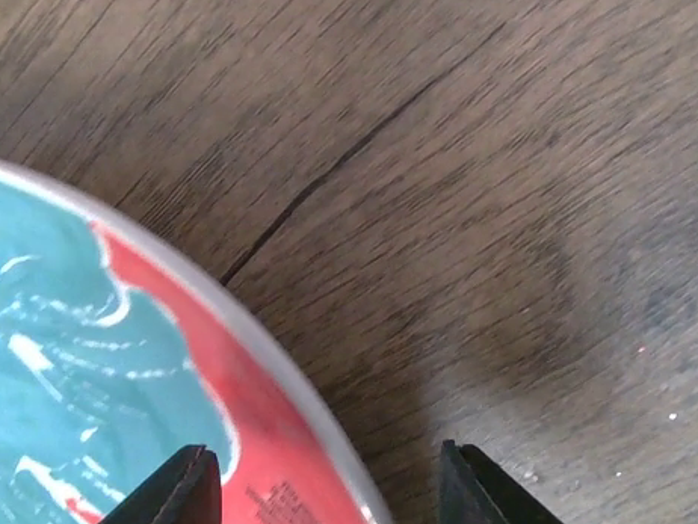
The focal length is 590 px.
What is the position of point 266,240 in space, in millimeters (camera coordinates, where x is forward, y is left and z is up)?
(118, 17, 4)

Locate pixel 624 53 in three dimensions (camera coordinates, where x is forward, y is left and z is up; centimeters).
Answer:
(9.7, -4.4, 3.3)

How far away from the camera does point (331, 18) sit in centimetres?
10.7

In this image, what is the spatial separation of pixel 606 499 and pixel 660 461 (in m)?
0.012

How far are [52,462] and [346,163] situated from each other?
95mm

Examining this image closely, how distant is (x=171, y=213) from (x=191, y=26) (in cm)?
3.8

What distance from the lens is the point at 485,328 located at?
0.111 m

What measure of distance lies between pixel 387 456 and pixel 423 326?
29mm

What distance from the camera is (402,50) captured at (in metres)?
0.105

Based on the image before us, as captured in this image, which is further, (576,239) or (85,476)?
(85,476)

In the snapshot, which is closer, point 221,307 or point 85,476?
point 221,307

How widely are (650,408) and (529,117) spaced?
5.6 centimetres

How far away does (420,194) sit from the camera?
0.109 meters

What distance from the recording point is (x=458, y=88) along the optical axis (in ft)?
0.341

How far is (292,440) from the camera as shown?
101 millimetres

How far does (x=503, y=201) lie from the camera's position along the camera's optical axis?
106 millimetres

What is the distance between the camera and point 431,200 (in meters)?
0.109

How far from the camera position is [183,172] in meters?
0.120

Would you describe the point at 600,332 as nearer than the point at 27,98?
Yes

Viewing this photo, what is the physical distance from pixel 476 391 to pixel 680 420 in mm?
35

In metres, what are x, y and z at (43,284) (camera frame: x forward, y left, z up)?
(0.113, 0.060, -0.004)
